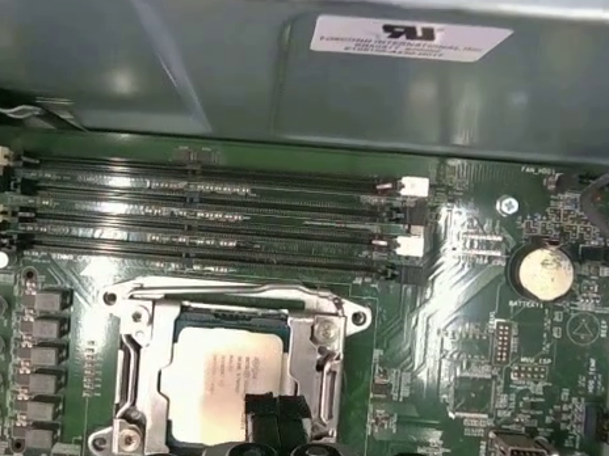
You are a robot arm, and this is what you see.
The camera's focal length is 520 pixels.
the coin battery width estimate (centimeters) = 2.1
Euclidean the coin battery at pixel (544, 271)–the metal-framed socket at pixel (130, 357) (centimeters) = 15.7
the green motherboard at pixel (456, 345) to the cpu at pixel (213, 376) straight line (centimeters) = 9.3
